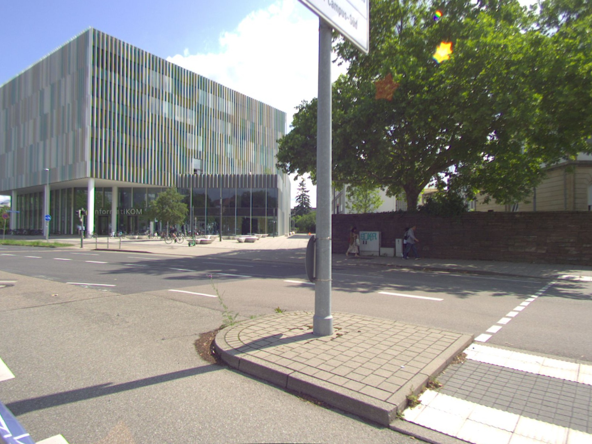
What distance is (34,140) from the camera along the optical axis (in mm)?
59560

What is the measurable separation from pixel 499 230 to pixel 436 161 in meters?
5.79

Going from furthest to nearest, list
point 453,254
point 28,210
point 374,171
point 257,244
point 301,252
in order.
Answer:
point 28,210 → point 257,244 → point 374,171 → point 301,252 → point 453,254

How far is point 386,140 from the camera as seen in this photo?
15.4 meters

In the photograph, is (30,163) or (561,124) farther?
(30,163)

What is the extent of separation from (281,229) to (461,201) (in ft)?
166

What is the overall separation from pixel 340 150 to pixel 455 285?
7479mm

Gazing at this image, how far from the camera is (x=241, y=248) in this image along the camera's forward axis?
28.5m

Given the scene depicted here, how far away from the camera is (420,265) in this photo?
1646 cm

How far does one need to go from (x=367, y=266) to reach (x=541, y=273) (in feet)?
21.0

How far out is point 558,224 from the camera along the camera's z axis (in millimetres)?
16554

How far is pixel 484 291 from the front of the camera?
30.2 ft

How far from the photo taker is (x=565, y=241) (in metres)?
16.4

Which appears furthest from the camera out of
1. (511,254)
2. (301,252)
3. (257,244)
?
(257,244)

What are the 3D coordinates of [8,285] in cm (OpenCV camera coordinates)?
(-728, 156, 911)

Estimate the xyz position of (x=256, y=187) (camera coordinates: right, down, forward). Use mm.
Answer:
(-6586, -5447, 60447)

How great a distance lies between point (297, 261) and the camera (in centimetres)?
1873

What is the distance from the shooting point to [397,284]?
33.5ft

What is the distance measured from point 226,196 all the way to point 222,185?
2.01 metres

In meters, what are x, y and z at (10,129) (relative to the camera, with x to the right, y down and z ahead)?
(-52.17, -16.40, 65.80)

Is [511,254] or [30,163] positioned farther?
[30,163]

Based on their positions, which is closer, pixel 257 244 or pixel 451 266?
pixel 451 266

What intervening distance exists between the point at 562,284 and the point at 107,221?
6320cm
